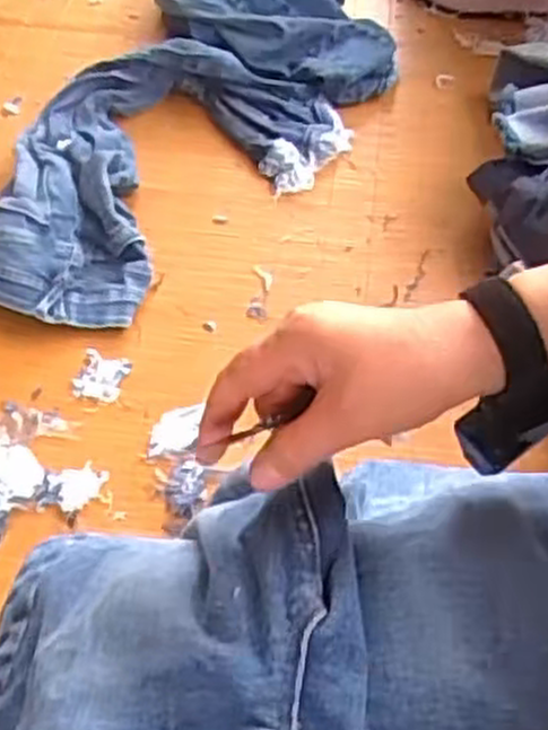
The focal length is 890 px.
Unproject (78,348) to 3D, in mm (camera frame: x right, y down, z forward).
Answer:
(-235, -22, 1091)

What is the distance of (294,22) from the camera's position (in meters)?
1.42

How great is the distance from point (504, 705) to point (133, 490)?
24.96 inches

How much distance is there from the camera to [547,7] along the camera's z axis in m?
1.56

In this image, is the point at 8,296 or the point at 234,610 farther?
the point at 8,296

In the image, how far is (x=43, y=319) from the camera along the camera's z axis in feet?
3.59

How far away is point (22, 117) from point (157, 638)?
3.625 ft

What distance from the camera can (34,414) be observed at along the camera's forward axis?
40.88 inches

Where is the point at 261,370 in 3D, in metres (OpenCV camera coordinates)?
(-0.006, 0.002, 0.421)

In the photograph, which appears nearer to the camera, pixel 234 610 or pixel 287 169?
pixel 234 610

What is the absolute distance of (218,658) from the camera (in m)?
0.38

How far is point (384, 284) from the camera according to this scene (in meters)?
1.16

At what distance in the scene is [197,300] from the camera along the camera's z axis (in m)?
1.15

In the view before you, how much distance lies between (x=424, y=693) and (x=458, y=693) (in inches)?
0.58

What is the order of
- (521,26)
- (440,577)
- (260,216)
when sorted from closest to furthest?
(440,577) < (260,216) < (521,26)

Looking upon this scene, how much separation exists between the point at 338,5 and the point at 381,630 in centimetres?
131.3

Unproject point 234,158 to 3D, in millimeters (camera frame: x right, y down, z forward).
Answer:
(-58, -305, 1296)

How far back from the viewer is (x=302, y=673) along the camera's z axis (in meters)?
0.38

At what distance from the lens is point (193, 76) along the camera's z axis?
52.80 inches

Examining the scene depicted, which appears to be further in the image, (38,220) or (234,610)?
(38,220)

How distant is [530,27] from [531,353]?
136.0 centimetres

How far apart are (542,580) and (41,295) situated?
2.632ft

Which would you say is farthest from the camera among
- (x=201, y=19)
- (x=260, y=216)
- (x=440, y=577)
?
(x=201, y=19)
